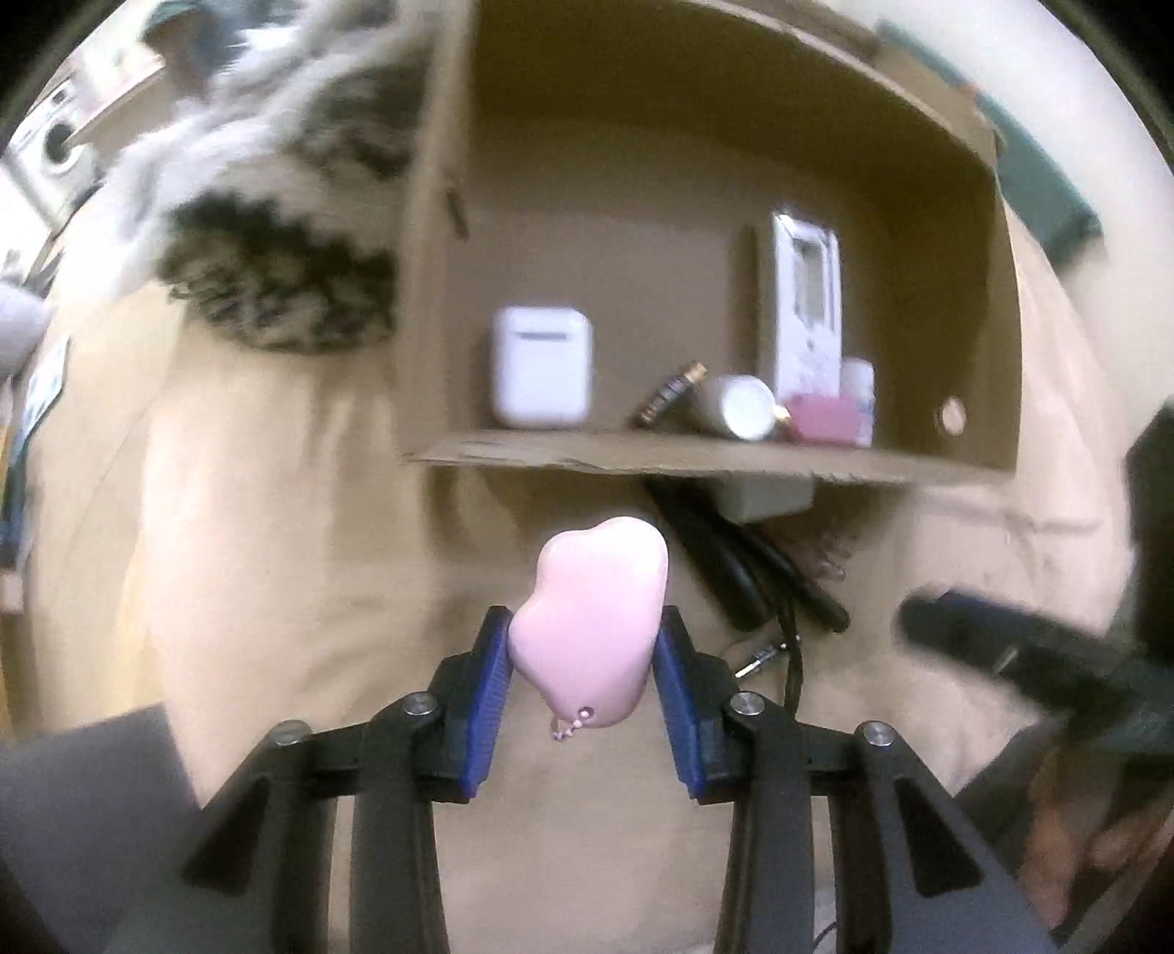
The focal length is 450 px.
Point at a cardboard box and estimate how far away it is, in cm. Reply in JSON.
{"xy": [605, 160], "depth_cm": 18.8}
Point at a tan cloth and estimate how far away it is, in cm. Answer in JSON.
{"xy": [312, 574], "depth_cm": 17.0}
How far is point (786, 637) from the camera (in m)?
0.193
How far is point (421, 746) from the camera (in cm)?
6.9
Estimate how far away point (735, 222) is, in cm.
20.4
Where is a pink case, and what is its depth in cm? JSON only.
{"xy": [585, 630], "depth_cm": 10.4}
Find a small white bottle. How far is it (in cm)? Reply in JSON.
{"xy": [858, 379], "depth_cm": 21.1}
